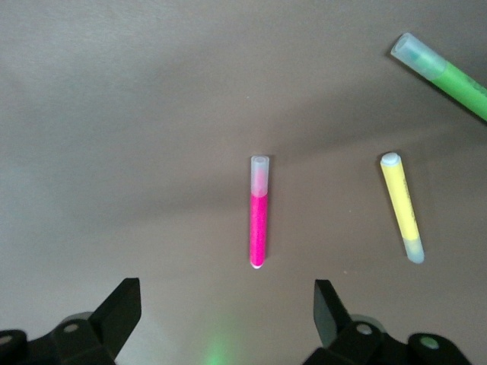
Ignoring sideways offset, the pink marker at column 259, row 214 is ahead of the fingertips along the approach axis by five inches.
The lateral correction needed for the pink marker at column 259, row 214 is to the right.
